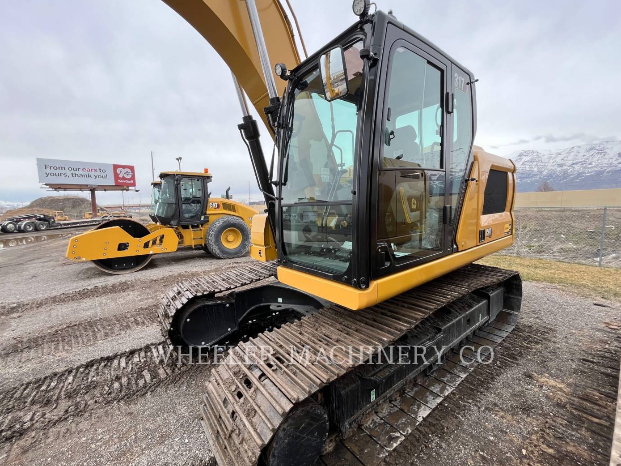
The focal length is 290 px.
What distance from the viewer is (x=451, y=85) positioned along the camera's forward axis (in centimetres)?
232

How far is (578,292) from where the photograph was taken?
472cm

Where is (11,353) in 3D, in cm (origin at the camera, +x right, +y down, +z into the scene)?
(-320, 129, 318)

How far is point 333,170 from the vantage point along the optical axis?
199cm

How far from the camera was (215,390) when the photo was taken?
175 centimetres

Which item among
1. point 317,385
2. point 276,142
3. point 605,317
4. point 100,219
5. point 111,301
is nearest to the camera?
point 317,385

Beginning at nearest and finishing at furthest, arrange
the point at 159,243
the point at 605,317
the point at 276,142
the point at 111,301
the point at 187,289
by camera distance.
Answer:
the point at 276,142
the point at 187,289
the point at 605,317
the point at 111,301
the point at 159,243

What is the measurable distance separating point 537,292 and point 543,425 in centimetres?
348

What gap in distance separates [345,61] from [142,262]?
705 cm

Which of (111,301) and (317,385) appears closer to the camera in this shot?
(317,385)

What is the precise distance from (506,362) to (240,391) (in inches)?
100

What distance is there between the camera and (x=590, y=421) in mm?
2055

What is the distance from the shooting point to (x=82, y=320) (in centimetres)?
403

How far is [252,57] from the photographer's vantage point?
2.72 metres

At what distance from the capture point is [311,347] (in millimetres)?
1728

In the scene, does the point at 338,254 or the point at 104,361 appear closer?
the point at 338,254

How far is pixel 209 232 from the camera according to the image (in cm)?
763

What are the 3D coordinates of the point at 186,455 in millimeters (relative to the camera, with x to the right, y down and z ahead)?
(-785, 1402, 1877)

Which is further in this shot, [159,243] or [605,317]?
[159,243]

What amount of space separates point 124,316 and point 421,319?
4007 mm

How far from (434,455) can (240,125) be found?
301 cm

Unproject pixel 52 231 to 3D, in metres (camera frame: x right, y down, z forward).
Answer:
(-17.15, -0.13, 19.65)

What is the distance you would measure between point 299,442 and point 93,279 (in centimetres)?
657
